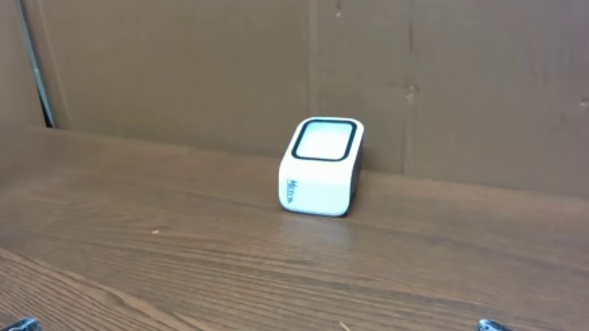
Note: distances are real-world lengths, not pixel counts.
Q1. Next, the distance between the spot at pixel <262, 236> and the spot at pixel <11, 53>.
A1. Somewhere around 855 millimetres.

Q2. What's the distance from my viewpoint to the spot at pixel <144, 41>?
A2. The depth is 798 millimetres.

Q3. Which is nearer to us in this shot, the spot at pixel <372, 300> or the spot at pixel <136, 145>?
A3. The spot at pixel <372, 300> is closest.

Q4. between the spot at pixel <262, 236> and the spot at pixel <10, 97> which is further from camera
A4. the spot at pixel <10, 97>

